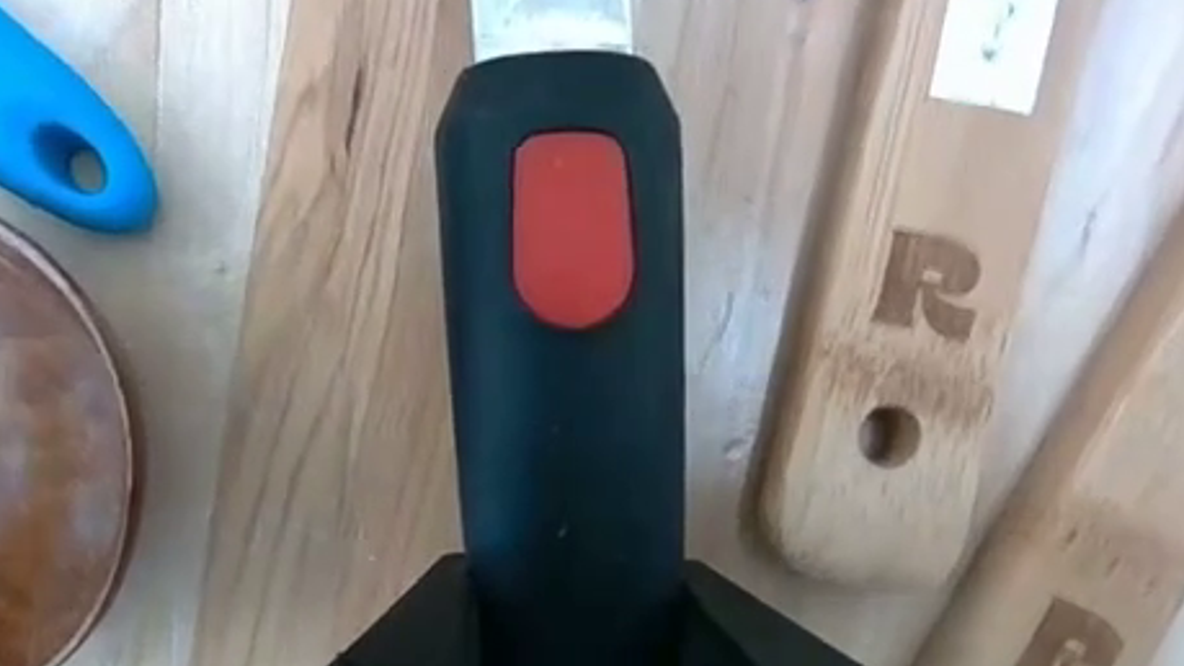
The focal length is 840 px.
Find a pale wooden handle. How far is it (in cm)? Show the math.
Position in the image: (924, 238)
Endpoints: (818, 244), (1020, 295)
Size in the image = √((1020 - 818)² + (295 - 244)²) = 208 px
True size ≈ 2.5 cm
Distance from the camera = focal length · true size / size in the image = 840 · 2.5 / 208 = 10.1 cm
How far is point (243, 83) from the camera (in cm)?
10.6
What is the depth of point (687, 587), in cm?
9.2
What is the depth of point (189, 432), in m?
0.110
